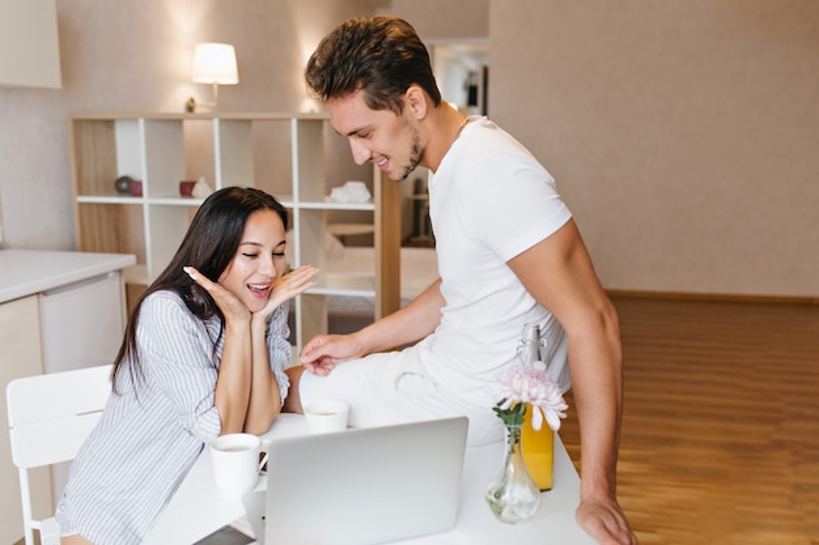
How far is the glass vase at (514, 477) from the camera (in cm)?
104.4
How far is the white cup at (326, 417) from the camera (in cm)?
129.8
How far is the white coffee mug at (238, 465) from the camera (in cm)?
112.7
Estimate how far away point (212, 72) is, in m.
4.230
